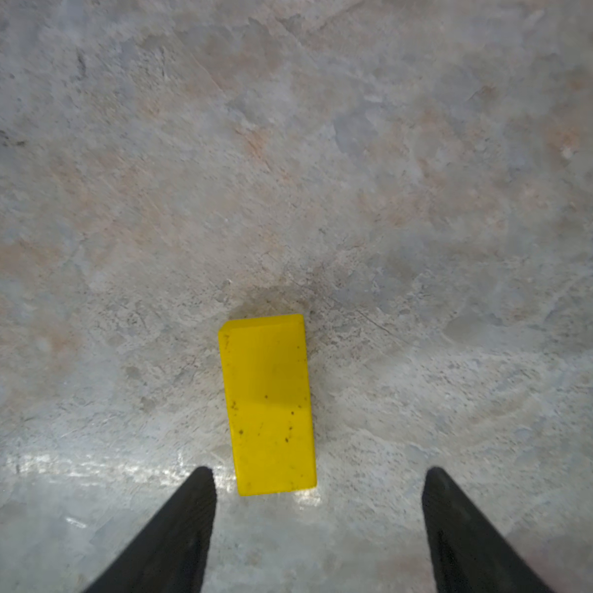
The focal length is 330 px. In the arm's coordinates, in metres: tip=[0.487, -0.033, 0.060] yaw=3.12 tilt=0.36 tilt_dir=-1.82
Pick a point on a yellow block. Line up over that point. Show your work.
Yellow block: pixel (270, 405)
Going straight down, the gripper lands at: (317, 430)
Gap right in the picture ≈ -0.017 m
Gap up in the picture ≈ 0.010 m
Picture right, in the arm's axes = (cos(yaw), sin(yaw)) = (cos(3.12), sin(3.12)) = (-1.000, 0.022)
Picture up, in the arm's axes = (-sin(yaw), cos(yaw)) = (-0.022, -1.000)
Move = gap right × picture right + gap up × picture up = -0.017 × (-1.000, 0.022) + 0.010 × (-0.022, -1.000) = (0.017, -0.010) m
New position = tip + move = (0.487, -0.033) + (0.017, -0.010) = (0.504, -0.043) m
Distance to move = √(0.017² + (-0.010)²) = 0.01972 m
Already lined up (within 0.02 m)? 0.01972 < 0.02, so yes
